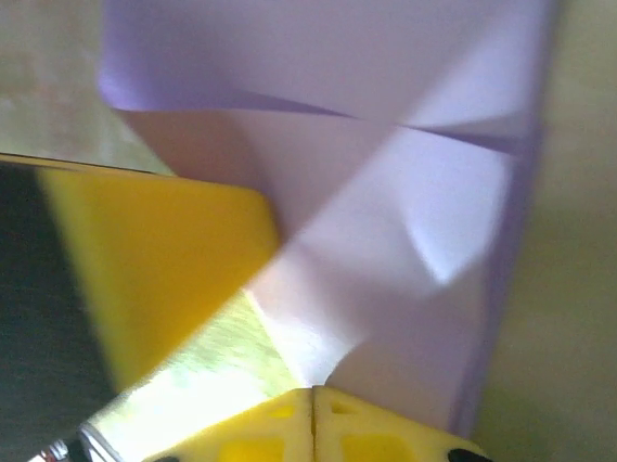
Q: Say the depth of the point at (243, 420). Measure in mm.
A: 75
Q: So how much further back is the point at (217, 152) than the point at (35, 369), then? Measure in mm.
A: 34
Q: Can you tell how far the point at (495, 444) is from the camera? Measure in mm.
A: 71
Q: What is the distance between the point at (243, 420) and the point at (35, 369), measured point to point? Measure in mm.
A: 35
Q: What's the depth of the point at (247, 194) in this frame? Measure in mm.
A: 82
Q: The point at (334, 343) is how far from the camera? Measure in mm.
A: 89
Q: How far is the point at (333, 403) from me, looking through this camera? Measure in mm.
A: 81
